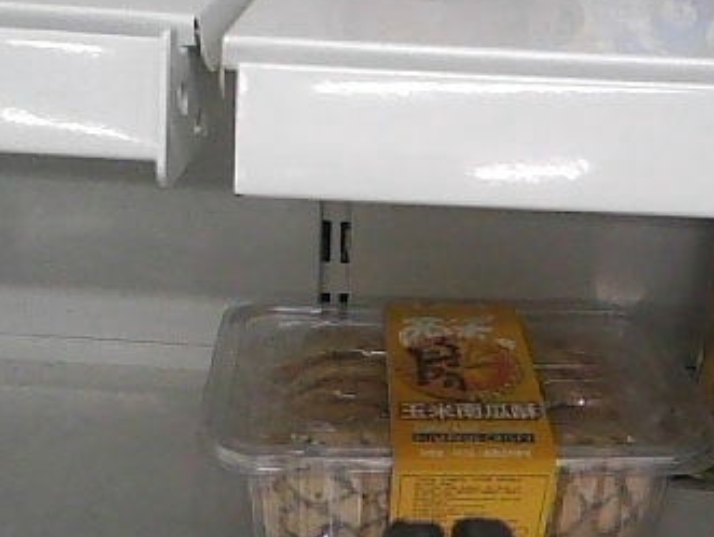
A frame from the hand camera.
Input: Am I right that pixel (587, 522) is closer to the camera than pixel (95, 492), or not? Yes or no?
Output: yes
Input: Between pixel (206, 322) and pixel (149, 78), which is at greater depth? Use a full sentence.
Output: Of pixel (206, 322) and pixel (149, 78), the one with the larger depth is pixel (206, 322).
Input: please estimate depth for pixel (486, 113)
[cm] Use a full sentence.
Output: The z-distance from the camera to pixel (486, 113) is 23.0 cm.
Input: Depth comparison between pixel (577, 266) and pixel (290, 380): which is farther? Use a full sentence.
Output: Out of pixel (577, 266) and pixel (290, 380), the one further from the camera is pixel (577, 266).
